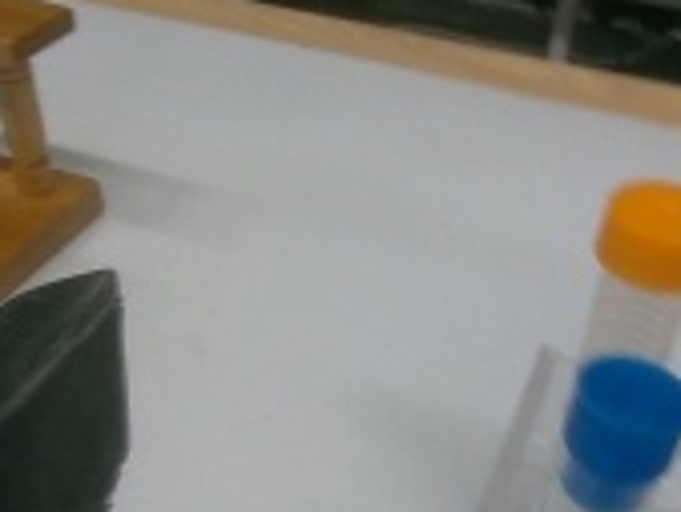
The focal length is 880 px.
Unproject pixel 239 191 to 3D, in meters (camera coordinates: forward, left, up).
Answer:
(0.377, 0.043, 0.027)

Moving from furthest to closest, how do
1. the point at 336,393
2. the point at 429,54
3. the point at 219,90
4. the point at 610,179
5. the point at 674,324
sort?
the point at 429,54 → the point at 219,90 → the point at 610,179 → the point at 336,393 → the point at 674,324

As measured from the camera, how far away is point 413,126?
1.408 feet

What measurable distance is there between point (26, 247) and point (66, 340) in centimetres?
25.8

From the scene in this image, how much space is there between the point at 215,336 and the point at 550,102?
242mm

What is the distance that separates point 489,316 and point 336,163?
11.8 centimetres

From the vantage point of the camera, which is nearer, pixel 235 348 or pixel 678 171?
pixel 235 348

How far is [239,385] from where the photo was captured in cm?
28.3

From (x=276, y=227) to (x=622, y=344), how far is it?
212 mm

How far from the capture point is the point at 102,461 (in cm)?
8.2

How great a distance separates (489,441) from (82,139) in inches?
9.58

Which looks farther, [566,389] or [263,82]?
[263,82]

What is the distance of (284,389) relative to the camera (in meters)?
0.282

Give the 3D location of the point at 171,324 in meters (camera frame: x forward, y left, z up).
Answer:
(0.306, 0.059, -0.024)

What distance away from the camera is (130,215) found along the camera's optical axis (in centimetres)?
35.9

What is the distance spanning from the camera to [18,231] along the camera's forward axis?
322 mm

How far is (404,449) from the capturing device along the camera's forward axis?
263mm

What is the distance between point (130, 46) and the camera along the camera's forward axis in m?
0.496

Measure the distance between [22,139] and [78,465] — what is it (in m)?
0.272

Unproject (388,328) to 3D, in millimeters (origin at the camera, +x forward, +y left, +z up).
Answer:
(308, -17, -26)

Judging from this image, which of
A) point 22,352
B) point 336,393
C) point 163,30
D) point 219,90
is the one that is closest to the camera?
point 22,352

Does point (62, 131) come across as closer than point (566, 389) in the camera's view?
No

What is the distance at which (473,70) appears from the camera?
534 millimetres
